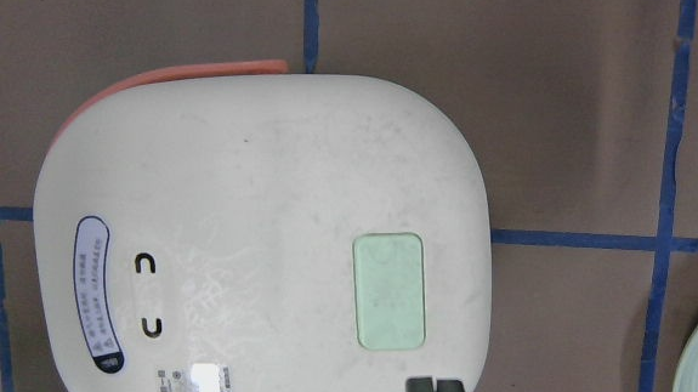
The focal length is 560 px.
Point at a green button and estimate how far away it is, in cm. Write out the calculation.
Position in the image: (386, 259)
Endpoints: (387, 235), (392, 349)
Apparent span = √((392 - 387)² + (349 - 235)²) = 114 px
True span ≈ 4.4 cm
Depth = focal length × true span / apparent span = 560 × 4.4 / 114 = 21.6 cm
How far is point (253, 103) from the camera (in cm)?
20.7
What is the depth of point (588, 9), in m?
0.360
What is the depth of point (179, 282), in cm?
21.4
